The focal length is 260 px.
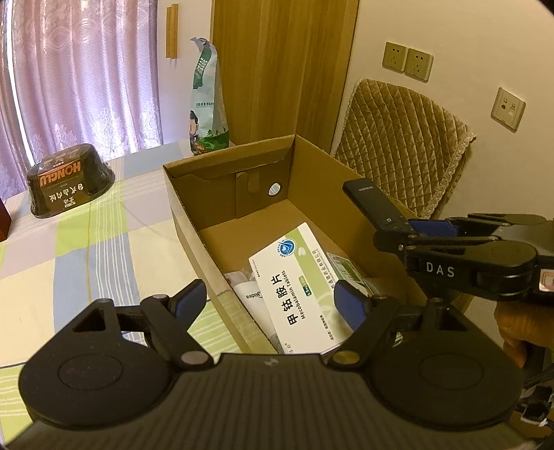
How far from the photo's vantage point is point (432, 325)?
71mm

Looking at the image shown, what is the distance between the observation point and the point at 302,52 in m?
0.649

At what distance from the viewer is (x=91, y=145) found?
1.373 feet

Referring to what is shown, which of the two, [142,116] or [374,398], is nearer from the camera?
[374,398]

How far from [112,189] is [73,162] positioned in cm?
10.6

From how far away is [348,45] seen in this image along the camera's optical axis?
2.312 ft

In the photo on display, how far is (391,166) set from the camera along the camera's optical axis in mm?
700

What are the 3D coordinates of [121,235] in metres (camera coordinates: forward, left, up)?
(0.372, 0.246, -0.023)

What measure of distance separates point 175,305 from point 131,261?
288mm

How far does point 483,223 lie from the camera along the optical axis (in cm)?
15.5

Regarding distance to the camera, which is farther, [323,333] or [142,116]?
[142,116]

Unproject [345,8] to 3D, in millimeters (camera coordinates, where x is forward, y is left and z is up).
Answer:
(599, -239, 688)

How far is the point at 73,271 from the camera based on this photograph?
11.99 inches

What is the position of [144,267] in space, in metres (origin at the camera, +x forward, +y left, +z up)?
(0.334, 0.182, -0.066)

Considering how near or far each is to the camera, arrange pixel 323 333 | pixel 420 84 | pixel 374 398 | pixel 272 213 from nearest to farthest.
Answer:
pixel 374 398
pixel 323 333
pixel 272 213
pixel 420 84

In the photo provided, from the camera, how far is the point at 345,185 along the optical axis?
24.7 centimetres

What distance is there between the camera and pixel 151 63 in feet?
3.420

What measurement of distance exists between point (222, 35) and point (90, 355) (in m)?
0.672

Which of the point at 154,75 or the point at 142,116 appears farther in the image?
the point at 142,116

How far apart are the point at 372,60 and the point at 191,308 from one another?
2.895 feet

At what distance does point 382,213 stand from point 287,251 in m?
0.097

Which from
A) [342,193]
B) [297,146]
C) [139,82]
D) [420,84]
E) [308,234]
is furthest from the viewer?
[139,82]

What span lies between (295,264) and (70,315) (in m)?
0.306
